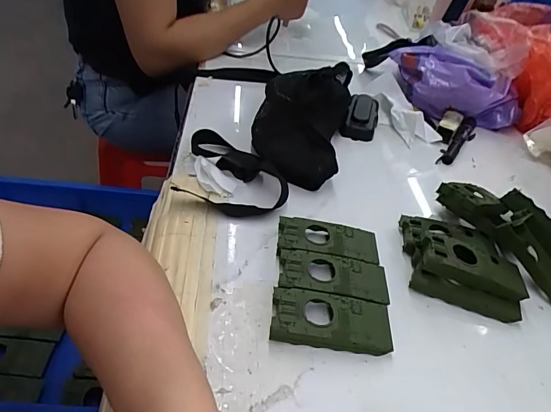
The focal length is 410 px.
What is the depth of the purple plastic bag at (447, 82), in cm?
66.4
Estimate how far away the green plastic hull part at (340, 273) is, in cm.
39.1
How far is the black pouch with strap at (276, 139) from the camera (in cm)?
54.4
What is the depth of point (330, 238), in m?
0.42
